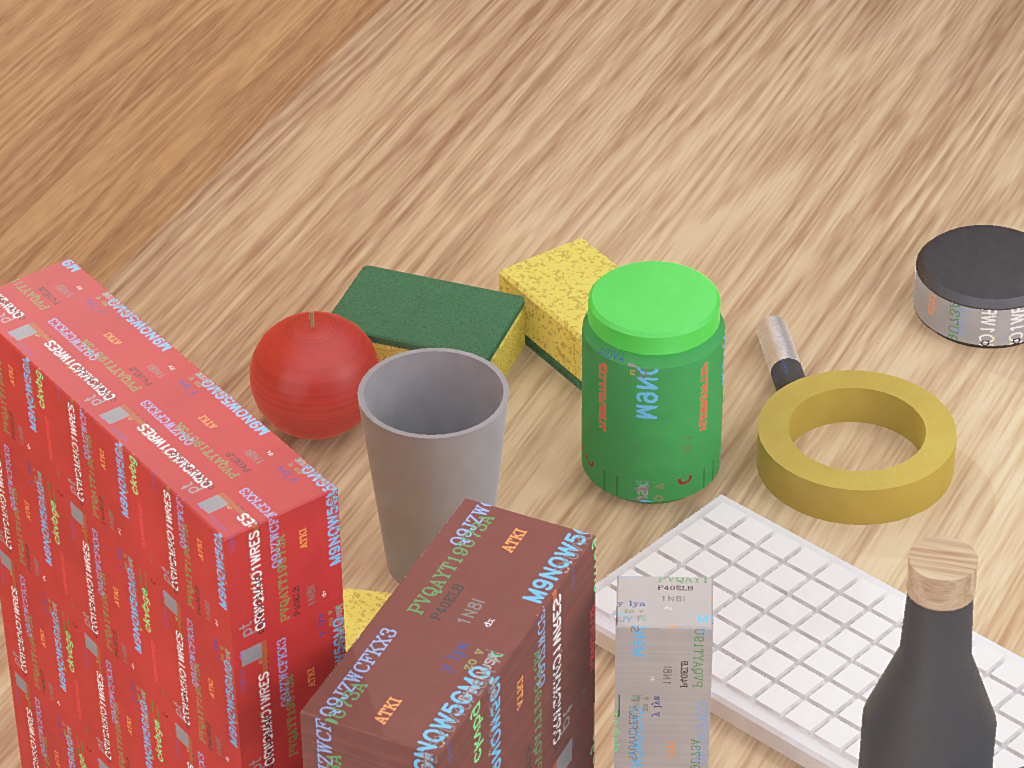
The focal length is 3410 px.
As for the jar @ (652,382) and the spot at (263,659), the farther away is the jar @ (652,382).
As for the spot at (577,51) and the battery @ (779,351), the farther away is the spot at (577,51).
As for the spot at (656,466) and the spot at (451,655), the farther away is the spot at (656,466).
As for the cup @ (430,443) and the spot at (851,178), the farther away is the spot at (851,178).
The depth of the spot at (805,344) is 1.99 meters.
